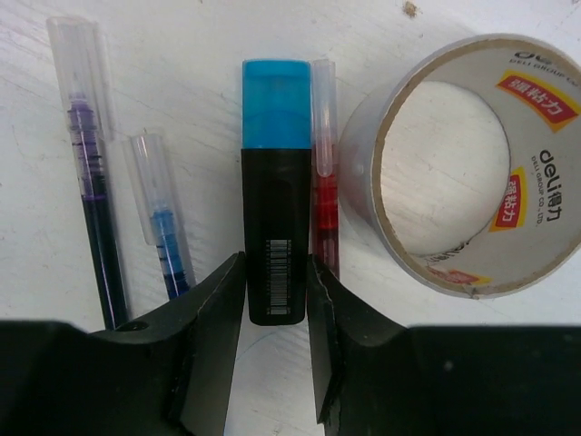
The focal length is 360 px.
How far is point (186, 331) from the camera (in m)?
0.071
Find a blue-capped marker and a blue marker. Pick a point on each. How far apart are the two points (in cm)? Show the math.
Blue-capped marker: at (277, 143), depth ≈ 13.3 cm
Blue marker: at (156, 199), depth ≈ 14.7 cm
Difference across the image ≈ 5.5 cm
Depth difference = 14.7 - 13.3 = 1.4 cm
Straight-line distance = √(difference across the image² + depth difference²) = √(5.5² + 1.4²) = 5.7 cm
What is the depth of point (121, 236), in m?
0.148
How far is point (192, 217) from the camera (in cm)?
15.0
